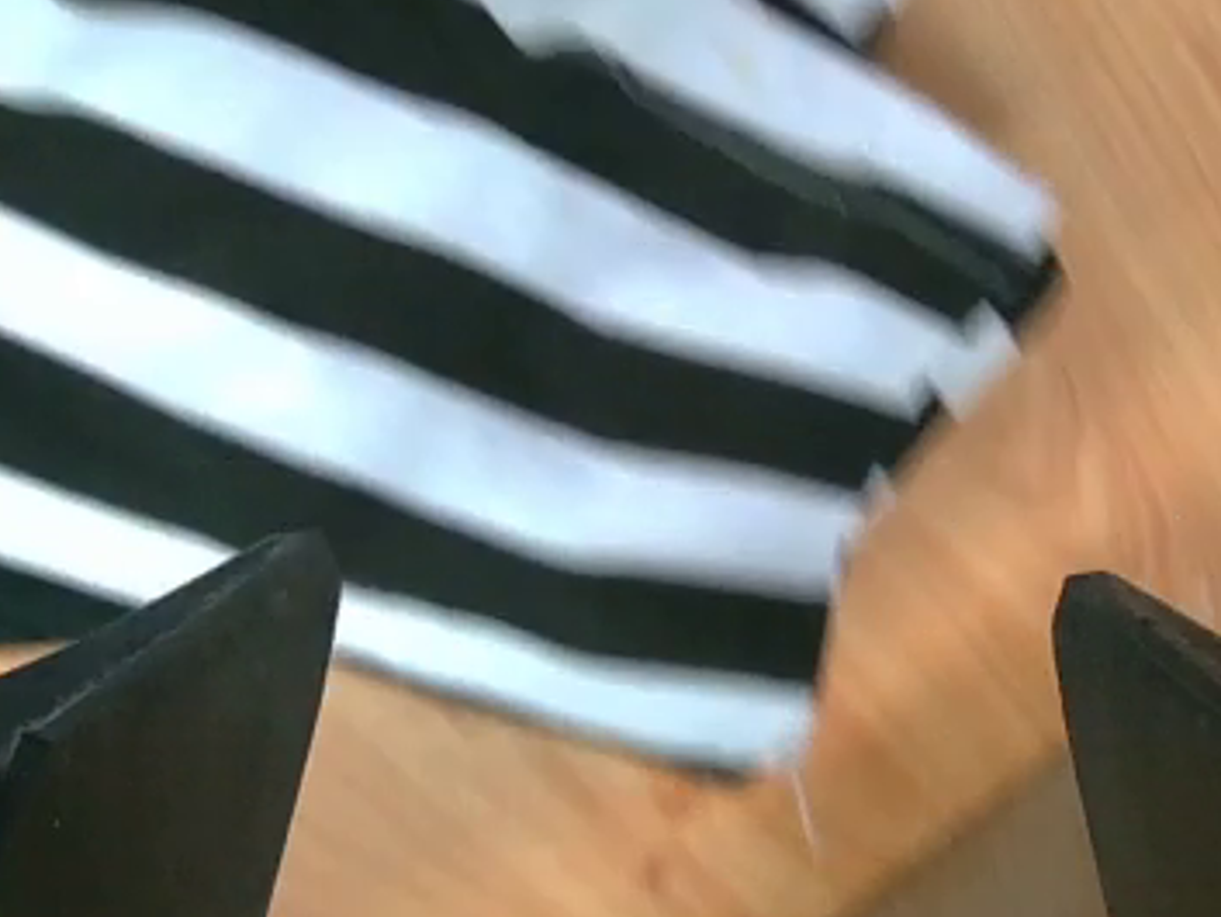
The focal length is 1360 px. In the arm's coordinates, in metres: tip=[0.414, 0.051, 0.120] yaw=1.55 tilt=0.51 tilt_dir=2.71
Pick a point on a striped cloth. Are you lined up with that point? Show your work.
Striped cloth: at (133, 157)
Spot straight below the gripper: (589, 331)
Gap right in the image ≈ -0.067 m
Gap up in the image ≈ 0.033 m
Image right, in the arm's axes = (cos(yaw), sin(yaw)) = (cos(1.55), sin(1.55)) = (0.021, 1.000)
Image up, in the arm's axes = (-sin(yaw), cos(yaw)) = (-1.000, 0.021)
Move = gap right × image right + gap up × image up = -0.067 × (0.021, 1.000) + 0.033 × (-1.000, 0.021) = (-0.034, -0.066) m
Goal = tip + move = (0.414, 0.051) + (-0.034, -0.066) = (0.380, -0.015) m
Distance to move = √((-0.034)² + (-0.066)²) = 0.074 m
Lined up (within 0.02 m)? 0.074 ≥ 0.02, so no
